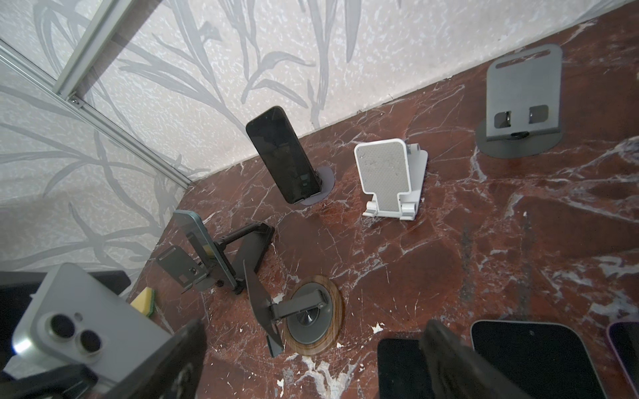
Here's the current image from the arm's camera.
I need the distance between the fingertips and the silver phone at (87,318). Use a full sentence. The Euclidean distance from the gripper fingertips to the silver phone at (87,318) is 152 mm.
